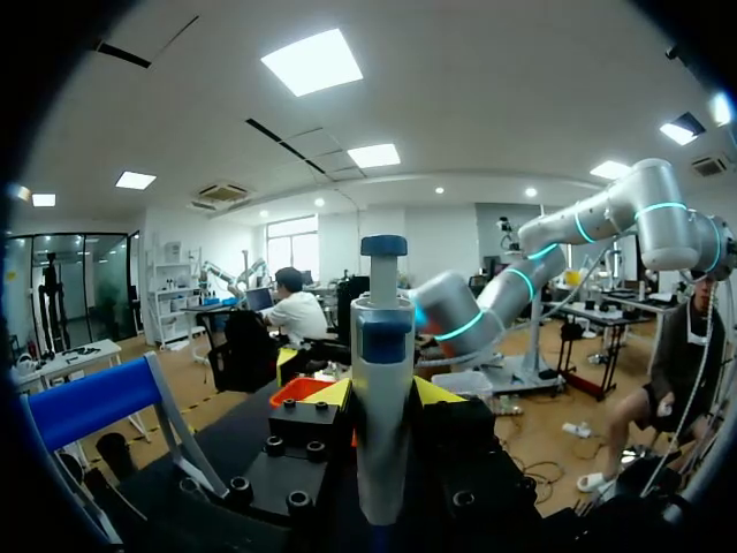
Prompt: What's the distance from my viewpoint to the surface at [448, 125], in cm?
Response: Its depth is about 212.5 cm.

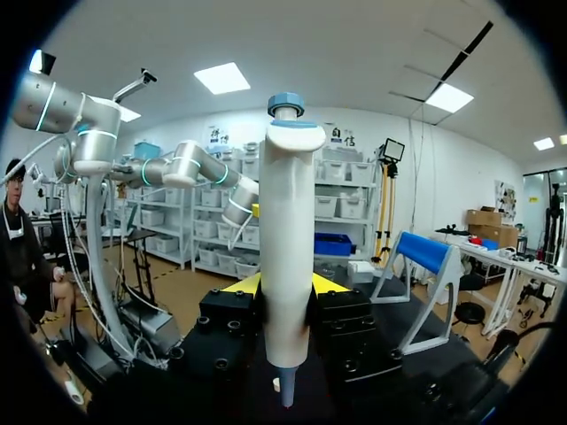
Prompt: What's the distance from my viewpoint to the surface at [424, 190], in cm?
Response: Its depth is about 234.8 cm.

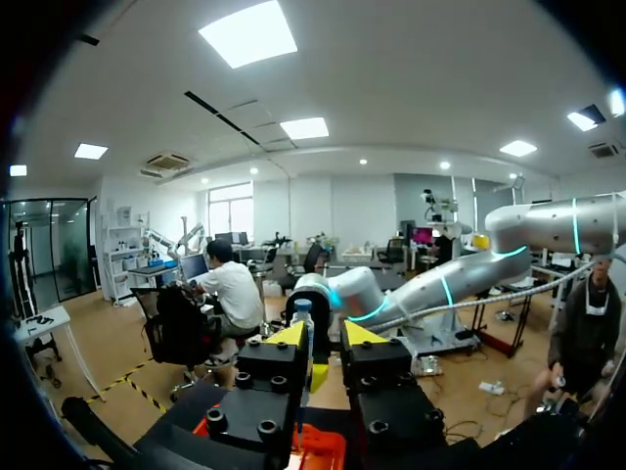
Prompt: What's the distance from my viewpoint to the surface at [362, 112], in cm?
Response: Its depth is about 218.2 cm.

